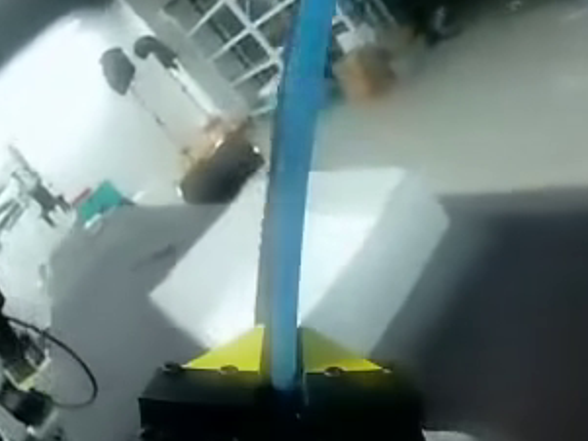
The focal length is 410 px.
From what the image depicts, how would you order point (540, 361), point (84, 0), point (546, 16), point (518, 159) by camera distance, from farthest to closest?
1. point (84, 0)
2. point (546, 16)
3. point (518, 159)
4. point (540, 361)

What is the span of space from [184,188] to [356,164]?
1428 millimetres

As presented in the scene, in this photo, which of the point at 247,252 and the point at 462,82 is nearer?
the point at 247,252

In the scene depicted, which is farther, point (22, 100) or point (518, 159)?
point (22, 100)

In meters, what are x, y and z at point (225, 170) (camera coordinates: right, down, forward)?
(-0.250, -0.180, 1.485)

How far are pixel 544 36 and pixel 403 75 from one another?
50.00 inches

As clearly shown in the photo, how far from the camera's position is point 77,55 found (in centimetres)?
398.7

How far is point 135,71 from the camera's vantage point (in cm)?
423.3

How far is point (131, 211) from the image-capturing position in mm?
2006

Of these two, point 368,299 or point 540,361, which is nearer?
point 540,361

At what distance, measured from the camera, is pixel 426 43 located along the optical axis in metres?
3.330

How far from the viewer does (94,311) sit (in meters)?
1.173

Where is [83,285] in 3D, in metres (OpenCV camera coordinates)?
(-0.869, 0.290, 1.543)

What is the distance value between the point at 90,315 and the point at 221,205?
0.560 meters

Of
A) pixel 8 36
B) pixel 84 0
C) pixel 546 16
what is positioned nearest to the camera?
pixel 546 16

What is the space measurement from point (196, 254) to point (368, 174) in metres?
0.319

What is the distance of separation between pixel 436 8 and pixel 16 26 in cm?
463.8

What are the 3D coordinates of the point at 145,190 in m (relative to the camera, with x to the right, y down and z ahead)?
(-1.708, -0.324, 4.531)

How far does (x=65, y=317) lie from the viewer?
1.370m

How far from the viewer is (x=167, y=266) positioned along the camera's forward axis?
104.4 centimetres

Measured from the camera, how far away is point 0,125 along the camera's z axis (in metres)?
3.552

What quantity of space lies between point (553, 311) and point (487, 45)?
9.467 ft

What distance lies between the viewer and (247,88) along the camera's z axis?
509.7 centimetres
